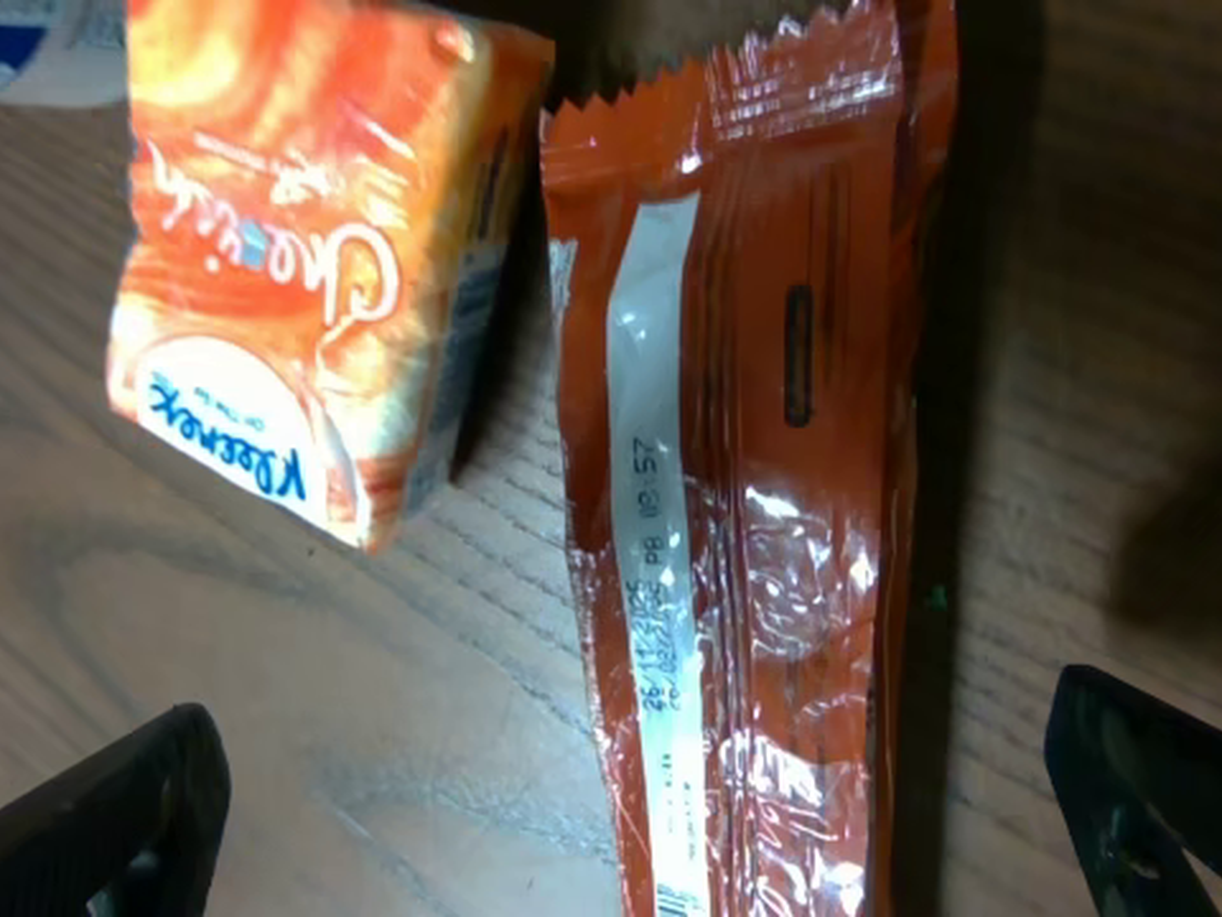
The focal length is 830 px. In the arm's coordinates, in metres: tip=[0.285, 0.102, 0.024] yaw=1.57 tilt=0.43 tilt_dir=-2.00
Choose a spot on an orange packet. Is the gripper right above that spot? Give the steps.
Orange packet: at (334, 115)
Where the gripper would land: (655, 696)
Error right in the picture ≈ -0.040 m
Error up in the picture ≈ 0.072 m
Picture right, in the arm's axes = (cos(yaw), sin(yaw)) = (cos(1.57), sin(1.57)) = (0.001, 1.000)
Picture up, in the arm's axes = (-sin(yaw), cos(yaw)) = (-1.000, 0.001)
Move = error right × picture right + error up × picture up = -0.040 × (0.001, 1.000) + 0.072 × (-1.000, 0.001) = (-0.072, -0.040) m
Target = tip + move = (0.285, 0.102) + (-0.072, -0.040) = (0.213, 0.062) m
Distance to move = √((-0.072)² + (-0.040)²) = 0.082 m
Lined up (within 0.02 m)? 0.082 ≥ 0.02, so no
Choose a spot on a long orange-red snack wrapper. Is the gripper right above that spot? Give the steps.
Long orange-red snack wrapper: at (737, 187)
Where the gripper would land: (655, 696)
Error right in the picture ≈ 0.008 m
Error up in the picture ≈ 0.063 m
Picture right, in the arm's axes = (cos(yaw), sin(yaw)) = (cos(1.57), sin(1.57)) = (0.001, 1.000)
Picture up, in the arm's axes = (-sin(yaw), cos(yaw)) = (-1.000, 0.001)
Move = error right × picture right + error up × picture up = 0.008 × (0.001, 1.000) + 0.063 × (-1.000, 0.001) = (-0.063, 0.008) m
Target = tip + move = (0.285, 0.102) + (-0.063, 0.008) = (0.222, 0.110) m
Distance to move = √((-0.063)² + 0.008²) = 0.064 m
Lined up (within 0.02 m)? 0.064 ≥ 0.02, so no
